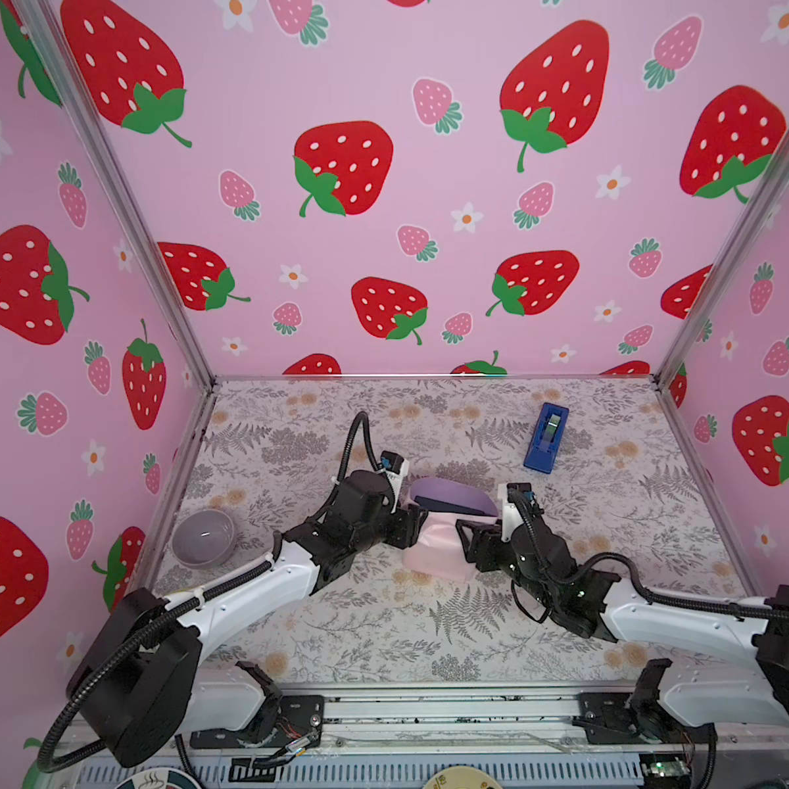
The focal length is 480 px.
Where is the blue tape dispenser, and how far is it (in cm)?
(546, 439), 104.5 cm
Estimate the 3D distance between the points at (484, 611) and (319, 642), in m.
0.297
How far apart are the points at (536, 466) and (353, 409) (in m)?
0.452
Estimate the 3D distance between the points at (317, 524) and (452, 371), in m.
0.707
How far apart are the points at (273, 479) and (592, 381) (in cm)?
82.9
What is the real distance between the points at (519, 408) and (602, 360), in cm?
27.2
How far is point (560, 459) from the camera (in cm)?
108.6
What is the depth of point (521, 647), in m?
0.829
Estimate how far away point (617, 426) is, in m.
1.149
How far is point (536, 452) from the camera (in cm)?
102.6
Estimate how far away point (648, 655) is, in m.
0.819
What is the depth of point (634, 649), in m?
0.826
